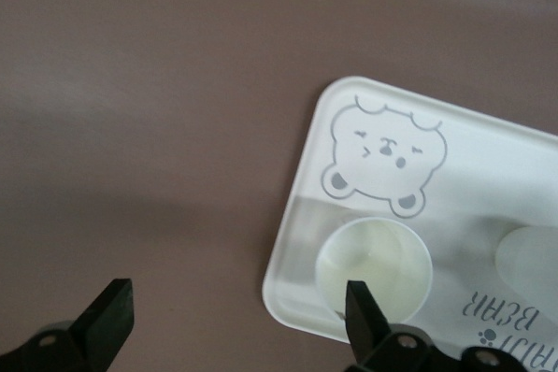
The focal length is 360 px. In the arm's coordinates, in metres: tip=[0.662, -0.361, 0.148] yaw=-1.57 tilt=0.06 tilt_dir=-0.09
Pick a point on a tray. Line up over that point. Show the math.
Tray: pixel (467, 177)
Where the gripper would land: (249, 229)
Offset right in the picture ~ 0.192 m
Offset up in the picture ~ 0.042 m
Picture right, in the arm's axes = (cos(yaw), sin(yaw)) = (cos(-1.57), sin(-1.57)) = (0.001, -1.000)
Picture up, in the arm's axes = (-sin(yaw), cos(yaw)) = (1.000, 0.001)
Move = offset right * picture right + offset up * picture up = 0.192 * (0.001, -1.000) + 0.042 * (1.000, 0.001) = (0.042, -0.192) m
New position = tip + move = (0.662, -0.361) + (0.042, -0.192) = (0.704, -0.553) m
Length of the move = sqrt(0.042**2 + (-0.192)**2) = 0.197 m
Already lined up (within 0.02 m)? 0.197 >= 0.02, so no
